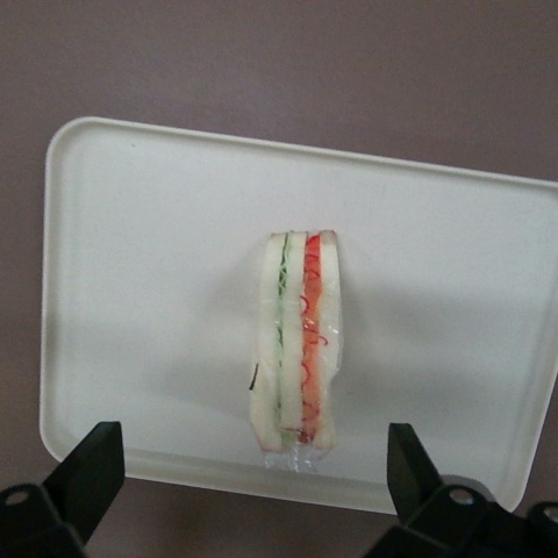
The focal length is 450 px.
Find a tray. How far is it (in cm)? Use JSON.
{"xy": [149, 291], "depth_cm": 33.2}
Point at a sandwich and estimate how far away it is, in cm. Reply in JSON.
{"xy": [295, 348], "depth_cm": 28.6}
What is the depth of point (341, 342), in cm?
30.1
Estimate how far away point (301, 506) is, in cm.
36.4
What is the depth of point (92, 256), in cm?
32.8
